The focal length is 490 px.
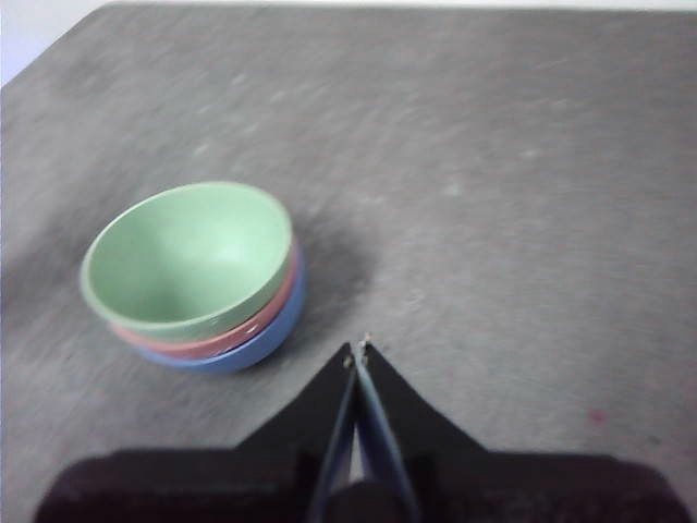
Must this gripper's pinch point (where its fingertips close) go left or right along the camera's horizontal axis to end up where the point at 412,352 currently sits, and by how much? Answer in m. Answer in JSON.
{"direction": "right", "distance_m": 0.045}

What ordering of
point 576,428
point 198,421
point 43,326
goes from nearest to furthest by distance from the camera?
point 576,428 < point 198,421 < point 43,326

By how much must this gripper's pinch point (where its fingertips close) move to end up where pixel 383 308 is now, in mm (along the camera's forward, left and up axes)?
(298, -24, -17)

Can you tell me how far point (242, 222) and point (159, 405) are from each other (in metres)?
0.169

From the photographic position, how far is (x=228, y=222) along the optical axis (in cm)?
42.6

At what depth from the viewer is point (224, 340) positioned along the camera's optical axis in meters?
0.345

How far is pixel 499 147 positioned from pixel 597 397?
274 mm

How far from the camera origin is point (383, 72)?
0.638 m

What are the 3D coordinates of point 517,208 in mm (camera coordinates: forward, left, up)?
(468, -153, 49)

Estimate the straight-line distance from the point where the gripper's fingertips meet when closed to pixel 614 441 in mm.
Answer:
287

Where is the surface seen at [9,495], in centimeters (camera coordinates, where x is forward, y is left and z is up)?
(39.3, 28.1, -19.0)

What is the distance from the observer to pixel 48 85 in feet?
2.558

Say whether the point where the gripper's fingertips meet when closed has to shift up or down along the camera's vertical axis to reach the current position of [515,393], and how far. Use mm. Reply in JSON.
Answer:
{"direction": "down", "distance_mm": 74}

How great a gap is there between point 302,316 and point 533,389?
0.201 metres

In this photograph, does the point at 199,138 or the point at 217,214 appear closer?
the point at 217,214

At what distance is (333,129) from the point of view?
589 millimetres

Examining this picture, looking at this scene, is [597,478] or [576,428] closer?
[597,478]

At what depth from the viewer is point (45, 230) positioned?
57.5 centimetres

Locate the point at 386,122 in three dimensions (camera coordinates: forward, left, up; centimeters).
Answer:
(57.9, -3.4, 16.2)

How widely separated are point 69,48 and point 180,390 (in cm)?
72.4

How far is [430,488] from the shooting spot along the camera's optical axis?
60 mm

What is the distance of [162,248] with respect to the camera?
0.421 meters

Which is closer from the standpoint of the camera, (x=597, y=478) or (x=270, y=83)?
(x=597, y=478)

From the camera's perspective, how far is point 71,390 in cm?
44.0

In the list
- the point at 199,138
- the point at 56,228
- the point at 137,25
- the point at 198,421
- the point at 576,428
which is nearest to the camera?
the point at 576,428

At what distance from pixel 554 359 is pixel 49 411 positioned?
16.87 inches

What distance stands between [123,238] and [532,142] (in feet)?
1.321
